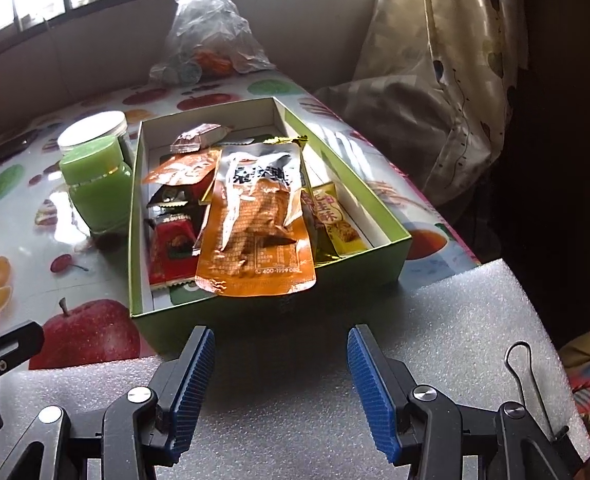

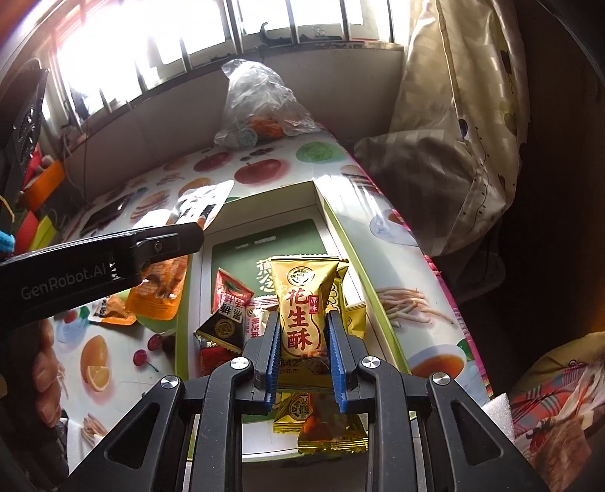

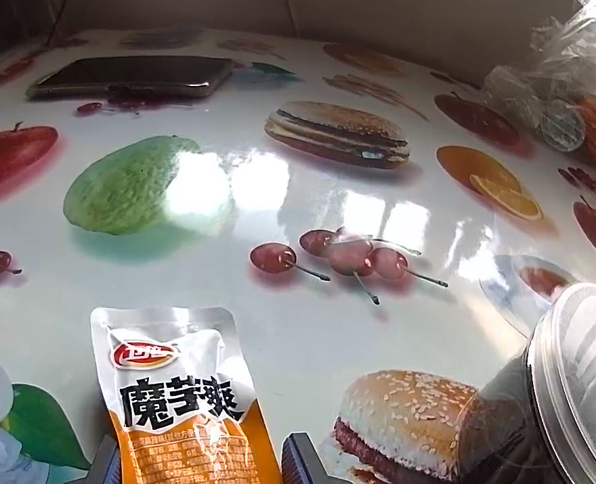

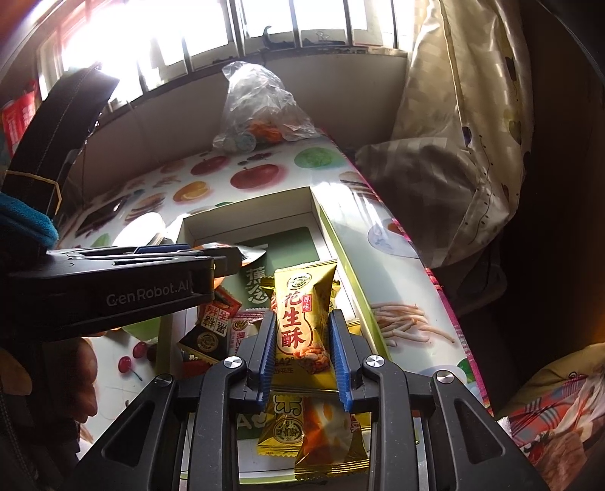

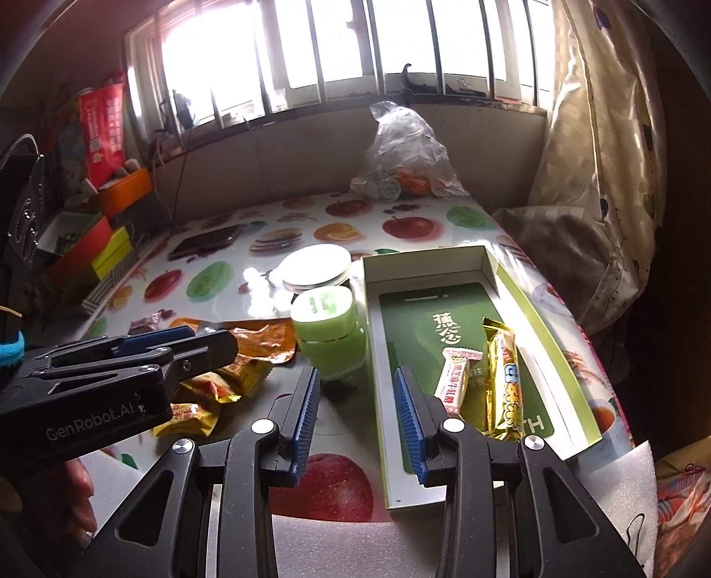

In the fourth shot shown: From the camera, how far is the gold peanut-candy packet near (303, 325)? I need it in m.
0.102 m.

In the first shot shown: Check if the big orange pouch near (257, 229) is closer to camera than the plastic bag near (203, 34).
Yep.

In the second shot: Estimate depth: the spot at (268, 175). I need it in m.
0.352 m.

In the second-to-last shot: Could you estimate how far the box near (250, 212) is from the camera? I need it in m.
0.245 m.

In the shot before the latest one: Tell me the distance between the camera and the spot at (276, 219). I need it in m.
0.258 m.

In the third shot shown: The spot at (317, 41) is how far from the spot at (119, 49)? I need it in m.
0.209 m.

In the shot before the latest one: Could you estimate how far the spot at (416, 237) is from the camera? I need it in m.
0.490 m.

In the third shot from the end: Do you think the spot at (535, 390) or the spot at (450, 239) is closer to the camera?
The spot at (535, 390).

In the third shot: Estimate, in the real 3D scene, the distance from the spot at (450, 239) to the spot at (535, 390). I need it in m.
0.121 m.

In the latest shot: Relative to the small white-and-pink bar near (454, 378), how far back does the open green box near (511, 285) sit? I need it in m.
0.052 m.

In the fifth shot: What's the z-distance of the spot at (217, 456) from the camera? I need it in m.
0.066 m.

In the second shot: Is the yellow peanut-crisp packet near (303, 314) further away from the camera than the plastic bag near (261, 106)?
Nope.

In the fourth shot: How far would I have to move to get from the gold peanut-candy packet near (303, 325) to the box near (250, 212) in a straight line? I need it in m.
0.173 m.

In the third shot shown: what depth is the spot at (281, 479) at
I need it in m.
0.107 m.

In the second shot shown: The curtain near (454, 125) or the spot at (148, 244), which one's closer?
The spot at (148, 244).

